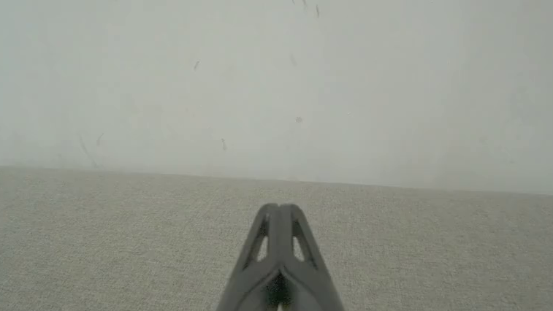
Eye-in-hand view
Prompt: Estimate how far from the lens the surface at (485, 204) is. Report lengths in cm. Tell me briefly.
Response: The surface at (485, 204) lies at roughly 39.8 cm from the camera.

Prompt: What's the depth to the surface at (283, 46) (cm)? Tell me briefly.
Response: The surface at (283, 46) has a depth from the camera of 50.9 cm.

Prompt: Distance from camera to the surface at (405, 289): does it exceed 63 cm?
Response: No.

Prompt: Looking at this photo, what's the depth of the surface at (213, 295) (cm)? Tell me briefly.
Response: The z-distance from the camera to the surface at (213, 295) is 26.4 cm.

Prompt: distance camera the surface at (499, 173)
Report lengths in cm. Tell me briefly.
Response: From where the picture was taken, the surface at (499, 173) is about 53.3 cm away.

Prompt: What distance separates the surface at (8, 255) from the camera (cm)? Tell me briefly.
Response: Looking through the camera, the surface at (8, 255) is about 31.1 cm away.

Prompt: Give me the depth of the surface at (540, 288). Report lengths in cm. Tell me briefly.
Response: From the lens, the surface at (540, 288) is about 27.2 cm away.

